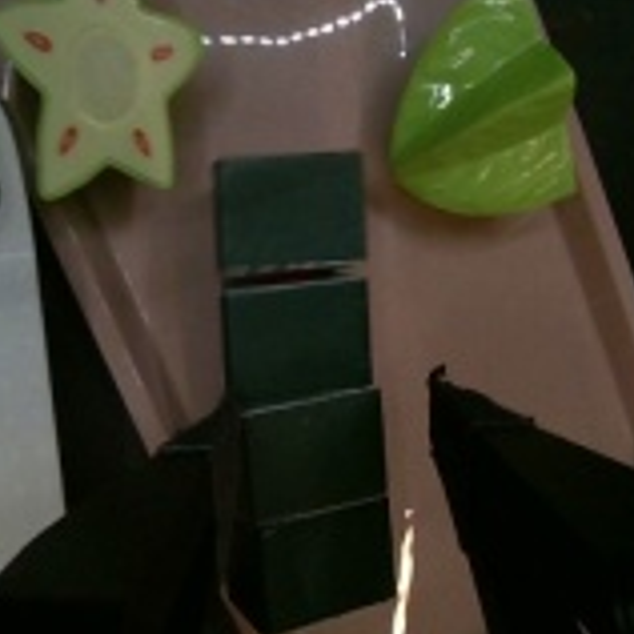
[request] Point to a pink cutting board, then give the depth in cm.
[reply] (579, 367), 20.6 cm
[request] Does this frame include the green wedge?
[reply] Yep
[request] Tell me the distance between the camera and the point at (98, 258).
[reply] About 17.2 cm
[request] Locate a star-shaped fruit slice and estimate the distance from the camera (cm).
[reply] (94, 78), 14.8 cm
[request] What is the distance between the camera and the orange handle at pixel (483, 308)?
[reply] No orange handle visible
